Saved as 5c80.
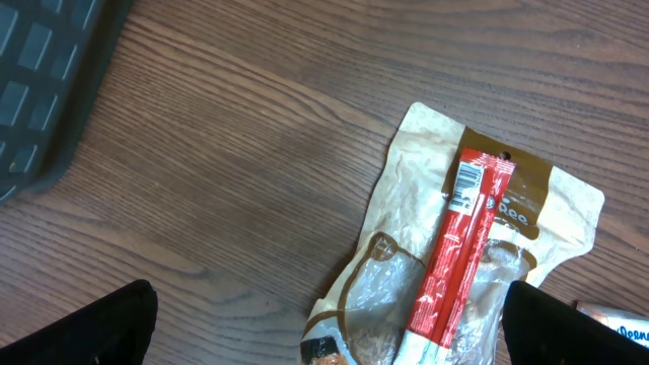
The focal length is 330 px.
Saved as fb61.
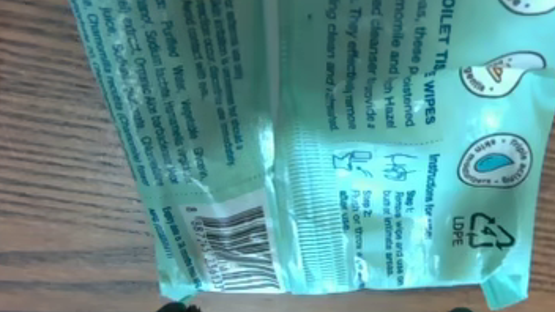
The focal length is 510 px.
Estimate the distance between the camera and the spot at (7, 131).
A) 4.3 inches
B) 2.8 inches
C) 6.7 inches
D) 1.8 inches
A
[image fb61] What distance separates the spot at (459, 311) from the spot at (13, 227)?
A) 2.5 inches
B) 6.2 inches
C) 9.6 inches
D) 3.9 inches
D
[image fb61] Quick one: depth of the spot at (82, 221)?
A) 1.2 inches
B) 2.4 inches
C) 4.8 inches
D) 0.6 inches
C
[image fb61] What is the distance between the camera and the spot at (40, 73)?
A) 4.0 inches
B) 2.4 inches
A
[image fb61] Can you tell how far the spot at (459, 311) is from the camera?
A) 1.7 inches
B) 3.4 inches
B
